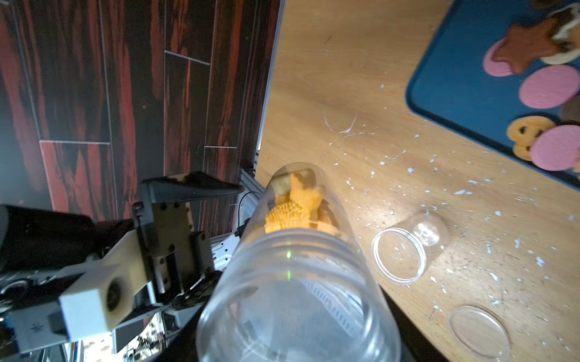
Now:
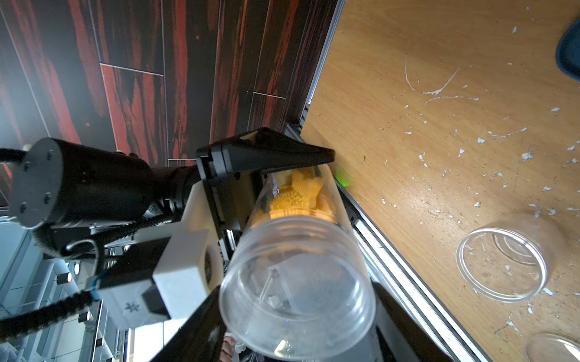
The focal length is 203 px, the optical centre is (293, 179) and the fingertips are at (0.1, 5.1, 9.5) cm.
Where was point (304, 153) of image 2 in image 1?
[227, 187]
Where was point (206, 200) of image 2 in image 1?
[137, 242]
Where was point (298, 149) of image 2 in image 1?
[220, 184]
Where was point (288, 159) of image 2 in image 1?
[211, 191]
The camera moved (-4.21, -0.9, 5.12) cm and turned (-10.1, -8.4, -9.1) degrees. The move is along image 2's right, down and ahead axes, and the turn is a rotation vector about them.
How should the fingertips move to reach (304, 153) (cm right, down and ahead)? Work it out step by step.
Match in image 1: (227, 187)
Lens distortion: small
With the camera's turn undone = (227, 187) rotated by (10.1, 8.4, 9.1) degrees = (260, 143)
Shift in x = 260 - 304 = -44 px
Pixels from centre = 260 - 293 = -33 px
Depth = (focal length * move right - pixels from centre * move ahead) / shift = (203 * (-4.21) - (-33) * 5.12) / (-44) = (-854.63 - (-168.96)) / (-44) = -685.67 / (-44) = 15.6 cm
Right of the camera = (x - centre x) * depth / focal length = (304 - 293) * 15.6 / 203 = 0.8 cm
Down from the camera = (y - centre y) * depth / focal length = (153 - 179) * 15.6 / 203 = -2.0 cm
Offset = (right, down, depth) - fingertips = (0.8, -2.0, 15.6) - (0.1, 5.1, 9.5) = (0.7, -7.1, 6.1) cm
Is that point where the fingertips would close? no
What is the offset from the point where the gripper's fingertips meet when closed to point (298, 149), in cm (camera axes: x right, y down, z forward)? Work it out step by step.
Match in image 1: (220, 184)
Lens distortion: small
With the camera's turn undone = (220, 184) rotated by (10.1, 8.4, 9.1) degrees = (254, 140)
Shift in x = 254 - 298 = -44 px
Pixels from centre = 254 - 293 = -39 px
Depth = (focal length * move right - pixels from centre * move ahead) / shift = (203 * (-4.21) - (-39) * 5.12) / (-44) = (-854.63 - (-199.68)) / (-44) = -654.95 / (-44) = 14.9 cm
Right of the camera ≈ 0.3 cm
Down from the camera ≈ -2.0 cm
Offset = (right, down, depth) - fingertips = (0.3, -2.0, 14.9) - (0.1, 5.1, 9.5) = (0.2, -7.1, 5.4) cm
Is that point where the fingertips would close? no
